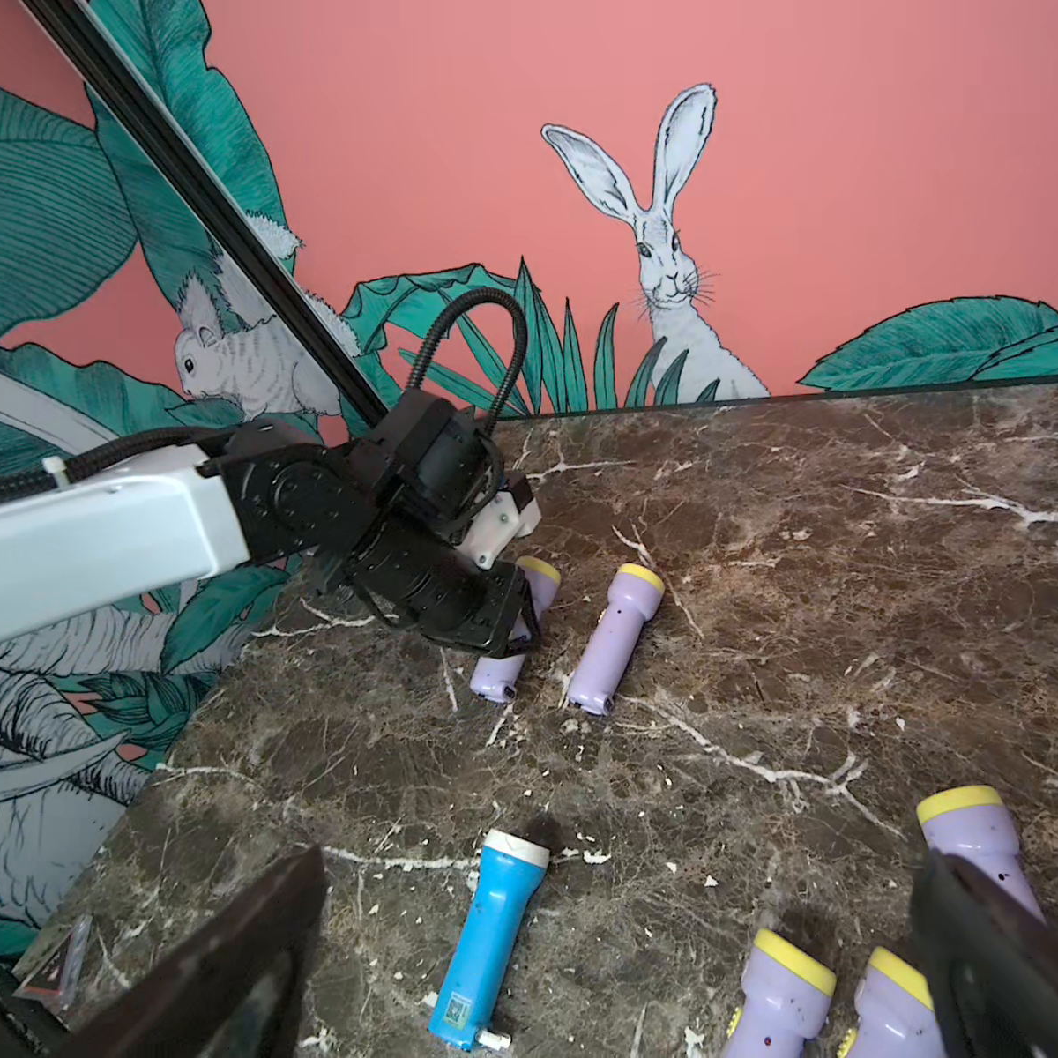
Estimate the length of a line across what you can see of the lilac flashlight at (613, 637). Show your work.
Physical size ≈ 12.1 cm
Edges: (581, 707), (647, 568)
Size in pixels = sqrt((647 - 581)^2 + (707 - 568)^2) = 154 px
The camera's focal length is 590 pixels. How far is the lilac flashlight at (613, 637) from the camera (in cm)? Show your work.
Depth = focal length * physical size / size in pixels = 590 * 12.1 / 154 = 46.4 cm
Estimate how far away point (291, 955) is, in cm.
8.6
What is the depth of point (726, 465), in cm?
61.9
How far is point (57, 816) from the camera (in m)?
0.625
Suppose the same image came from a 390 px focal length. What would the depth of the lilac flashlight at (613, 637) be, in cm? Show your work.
Depth = focal length * physical size / size in pixels = 390 * 12.1 / 154 = 30.6 cm
